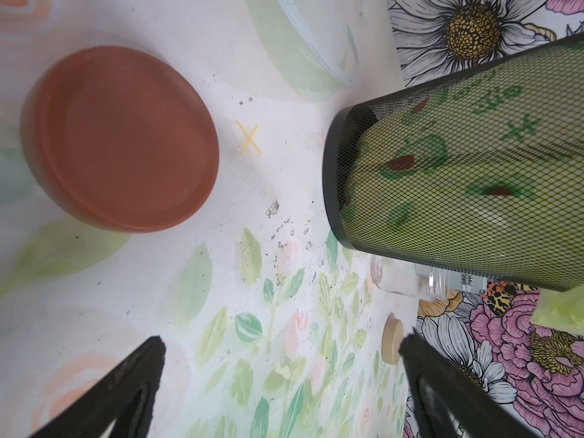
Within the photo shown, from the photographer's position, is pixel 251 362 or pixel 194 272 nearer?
pixel 194 272

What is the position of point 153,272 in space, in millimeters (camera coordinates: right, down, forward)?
(-77, 28, 136)

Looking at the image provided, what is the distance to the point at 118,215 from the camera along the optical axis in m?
0.105

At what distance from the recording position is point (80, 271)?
110 millimetres

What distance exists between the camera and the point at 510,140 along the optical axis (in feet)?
0.591

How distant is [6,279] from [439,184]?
268 millimetres

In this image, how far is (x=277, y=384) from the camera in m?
0.231

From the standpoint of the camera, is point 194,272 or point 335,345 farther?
point 335,345

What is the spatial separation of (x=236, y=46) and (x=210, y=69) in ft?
0.109

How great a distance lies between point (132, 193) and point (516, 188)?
245 millimetres

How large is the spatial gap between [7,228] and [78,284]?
33mm

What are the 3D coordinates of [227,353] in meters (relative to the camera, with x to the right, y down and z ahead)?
(-0.048, 0.091, 0.181)

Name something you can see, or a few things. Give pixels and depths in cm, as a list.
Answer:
- copper-orange lid (122, 139): 10.5 cm

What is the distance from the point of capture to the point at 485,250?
0.212 meters

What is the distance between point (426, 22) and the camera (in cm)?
46.2

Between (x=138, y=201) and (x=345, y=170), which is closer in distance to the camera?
(x=138, y=201)

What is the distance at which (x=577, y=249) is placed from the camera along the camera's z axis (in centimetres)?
17.4

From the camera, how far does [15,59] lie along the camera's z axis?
90 mm
